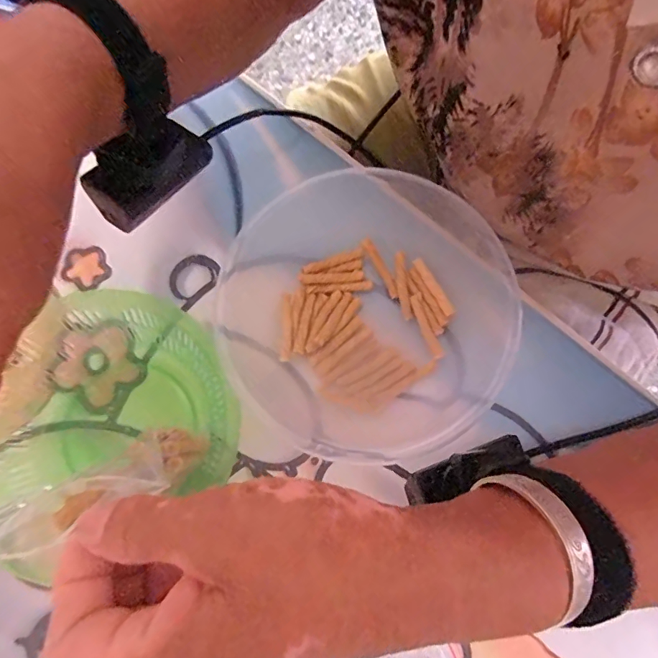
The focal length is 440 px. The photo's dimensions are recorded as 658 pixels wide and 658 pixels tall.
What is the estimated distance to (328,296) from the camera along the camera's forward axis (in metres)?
0.306

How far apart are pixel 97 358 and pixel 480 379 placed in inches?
10.10

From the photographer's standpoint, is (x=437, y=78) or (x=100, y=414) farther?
(x=100, y=414)

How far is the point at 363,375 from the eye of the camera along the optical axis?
29.1cm

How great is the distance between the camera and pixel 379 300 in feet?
0.995

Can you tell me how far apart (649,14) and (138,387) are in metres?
0.322

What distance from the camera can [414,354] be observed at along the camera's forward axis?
0.291m

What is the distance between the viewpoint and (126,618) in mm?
148

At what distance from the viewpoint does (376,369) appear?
0.957 ft

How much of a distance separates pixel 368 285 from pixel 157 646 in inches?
8.93

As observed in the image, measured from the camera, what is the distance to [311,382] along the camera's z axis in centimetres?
29.0

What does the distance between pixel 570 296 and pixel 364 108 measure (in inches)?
9.22

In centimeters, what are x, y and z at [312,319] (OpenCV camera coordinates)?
(-1.0, -0.6, 30.0)

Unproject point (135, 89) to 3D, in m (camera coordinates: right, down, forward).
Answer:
(-0.096, -0.119, 0.234)

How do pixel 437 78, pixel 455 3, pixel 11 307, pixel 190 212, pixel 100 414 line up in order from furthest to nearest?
pixel 190 212, pixel 100 414, pixel 437 78, pixel 455 3, pixel 11 307

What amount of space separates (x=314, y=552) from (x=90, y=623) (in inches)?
3.30

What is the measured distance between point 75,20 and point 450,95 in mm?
192

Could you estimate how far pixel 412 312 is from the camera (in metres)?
0.297

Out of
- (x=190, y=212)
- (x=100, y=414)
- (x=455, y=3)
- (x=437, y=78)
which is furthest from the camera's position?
(x=190, y=212)

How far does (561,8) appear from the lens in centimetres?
19.4

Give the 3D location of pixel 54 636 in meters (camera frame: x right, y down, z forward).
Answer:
(-0.091, 0.103, 0.153)

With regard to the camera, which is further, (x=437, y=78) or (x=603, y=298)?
(x=603, y=298)
